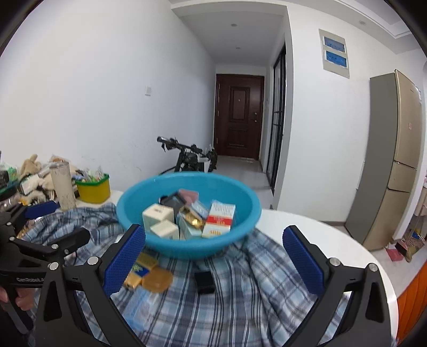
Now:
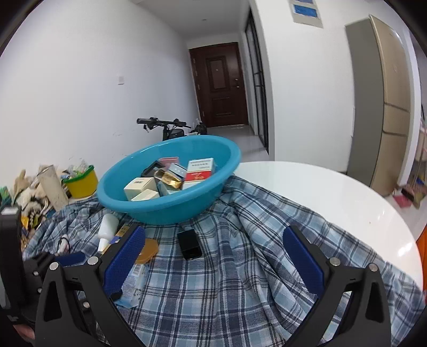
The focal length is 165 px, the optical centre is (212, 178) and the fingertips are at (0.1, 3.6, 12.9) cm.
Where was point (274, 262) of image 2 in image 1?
[277, 308]
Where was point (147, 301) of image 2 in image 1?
[158, 326]
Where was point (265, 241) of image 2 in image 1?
[271, 290]
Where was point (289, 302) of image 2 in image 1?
[284, 339]
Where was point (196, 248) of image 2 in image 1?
[211, 288]
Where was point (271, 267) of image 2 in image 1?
[274, 311]
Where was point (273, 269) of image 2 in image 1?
[275, 313]
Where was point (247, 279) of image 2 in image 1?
[252, 318]
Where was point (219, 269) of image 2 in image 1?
[230, 309]
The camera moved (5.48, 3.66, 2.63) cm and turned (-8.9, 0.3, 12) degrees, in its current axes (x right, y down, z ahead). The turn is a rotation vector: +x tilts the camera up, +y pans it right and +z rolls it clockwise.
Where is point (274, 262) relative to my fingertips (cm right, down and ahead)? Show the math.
In image 1: (277, 308)
Lens distortion: too large to triangulate
Estimated depth: about 17.9 cm
Right of the camera: about 7.8 cm
Down from the camera: about 10.6 cm
Offset = (right, down, depth) - fingertips = (7.8, 10.6, 17.9) - (0.1, 3.6, 12.9) = (7.7, 7.0, 5.0) cm
Between the fingers? no
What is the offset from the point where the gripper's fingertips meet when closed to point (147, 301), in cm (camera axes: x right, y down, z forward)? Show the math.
In image 1: (158, 326)
Lens distortion: too large to triangulate
Estimated depth: about 17.2 cm
Right of the camera: about -9.3 cm
Down from the camera: about 17.6 cm
Offset = (right, down, depth) - fingertips = (-9.3, 17.6, 17.2) - (0.1, 3.6, 12.9) = (-9.4, 14.0, 4.3) cm
Between the fingers? no
